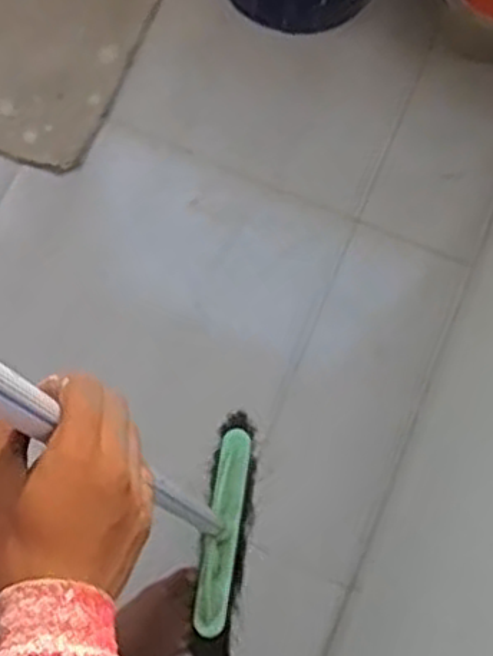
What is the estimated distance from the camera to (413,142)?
57.09 inches

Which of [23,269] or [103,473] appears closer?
[103,473]

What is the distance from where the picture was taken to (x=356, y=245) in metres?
1.412

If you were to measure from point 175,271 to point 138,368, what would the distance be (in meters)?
0.158

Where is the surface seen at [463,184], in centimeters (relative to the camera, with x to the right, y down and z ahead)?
(31.6, -21.3, 141.9)

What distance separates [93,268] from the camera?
1.416 metres

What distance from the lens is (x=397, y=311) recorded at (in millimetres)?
1390

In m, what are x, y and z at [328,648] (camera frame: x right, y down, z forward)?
(0.103, 0.409, 1.232)

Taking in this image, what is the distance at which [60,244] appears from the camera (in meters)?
1.403

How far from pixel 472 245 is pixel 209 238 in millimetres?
379

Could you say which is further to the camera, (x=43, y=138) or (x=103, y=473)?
(x=43, y=138)

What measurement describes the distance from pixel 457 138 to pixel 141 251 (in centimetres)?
51.0

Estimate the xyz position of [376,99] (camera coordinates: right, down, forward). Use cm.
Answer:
(19.6, -35.2, 146.5)

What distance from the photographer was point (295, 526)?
1.322 meters

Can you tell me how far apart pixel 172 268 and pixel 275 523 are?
405mm

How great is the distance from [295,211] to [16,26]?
537 millimetres

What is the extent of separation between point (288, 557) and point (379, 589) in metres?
0.135

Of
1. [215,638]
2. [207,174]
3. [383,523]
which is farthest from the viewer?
[207,174]

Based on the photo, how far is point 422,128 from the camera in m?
1.464

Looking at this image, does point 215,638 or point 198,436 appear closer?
point 215,638

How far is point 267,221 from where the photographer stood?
56.15 inches

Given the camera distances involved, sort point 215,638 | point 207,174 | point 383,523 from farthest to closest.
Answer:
point 207,174
point 383,523
point 215,638

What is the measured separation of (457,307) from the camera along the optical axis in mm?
1364
